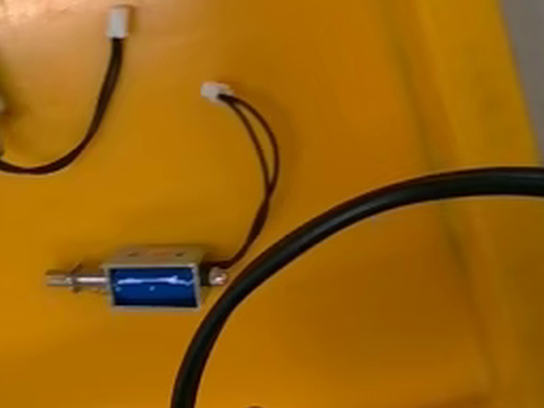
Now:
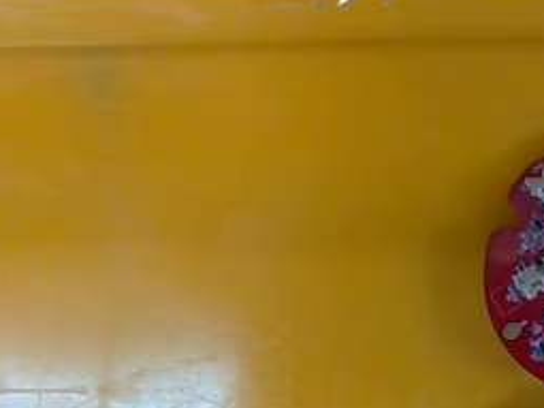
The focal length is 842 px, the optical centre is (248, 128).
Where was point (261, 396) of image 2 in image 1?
out of view
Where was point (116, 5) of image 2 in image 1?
out of view
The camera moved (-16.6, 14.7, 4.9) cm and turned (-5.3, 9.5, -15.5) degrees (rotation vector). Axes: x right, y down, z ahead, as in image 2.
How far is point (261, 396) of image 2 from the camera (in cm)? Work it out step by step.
In image 1: out of view, so can't triangulate
Estimated depth: about 29.3 cm
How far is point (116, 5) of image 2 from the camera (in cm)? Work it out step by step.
In image 1: out of view, so can't triangulate
Estimated depth: about 18.4 cm
